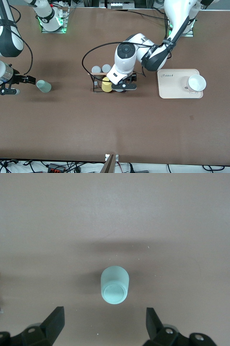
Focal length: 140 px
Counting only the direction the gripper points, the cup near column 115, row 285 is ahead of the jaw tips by 0.128 m.
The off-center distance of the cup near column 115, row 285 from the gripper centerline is 0.011 m right.
